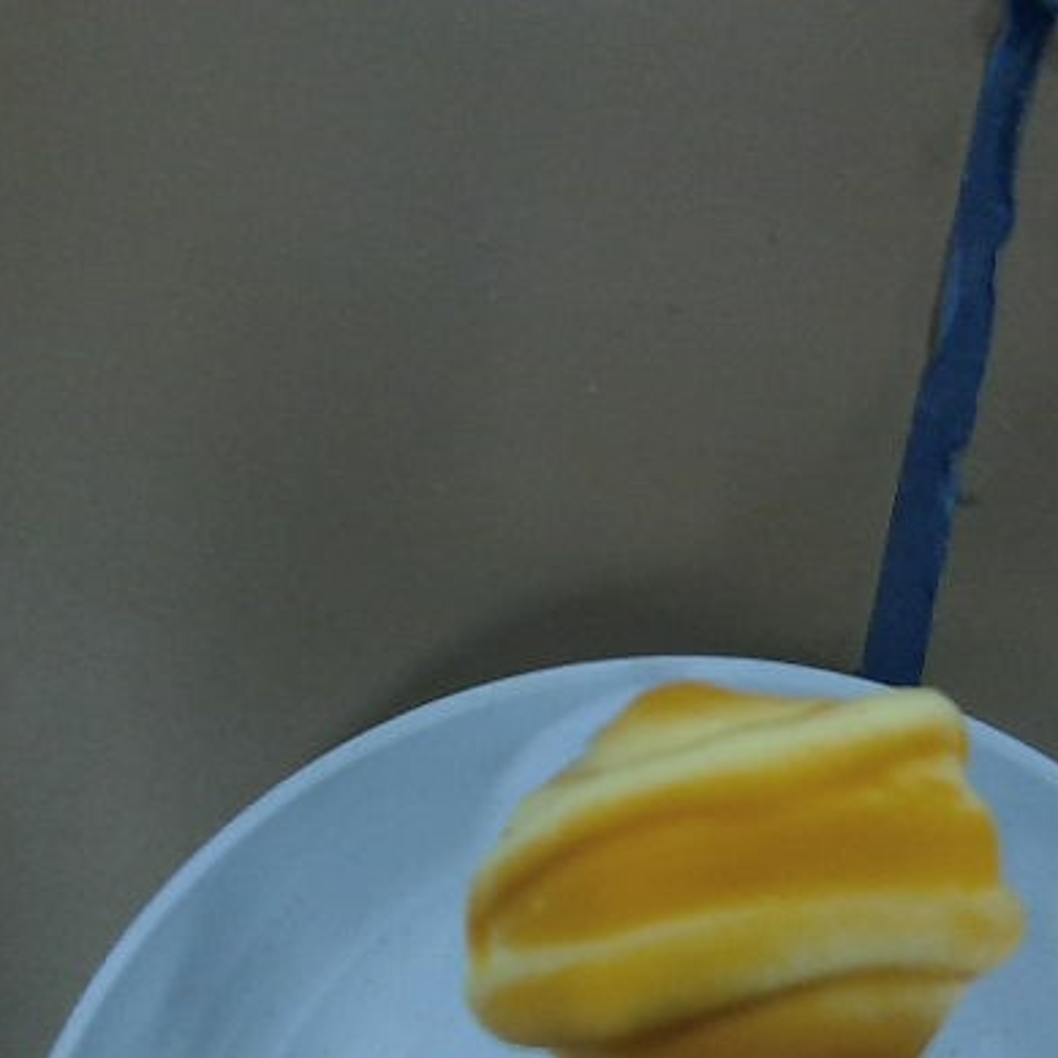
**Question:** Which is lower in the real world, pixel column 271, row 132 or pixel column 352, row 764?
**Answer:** Pixel column 271, row 132.

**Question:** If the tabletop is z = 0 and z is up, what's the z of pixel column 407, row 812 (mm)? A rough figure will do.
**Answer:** 15 mm.

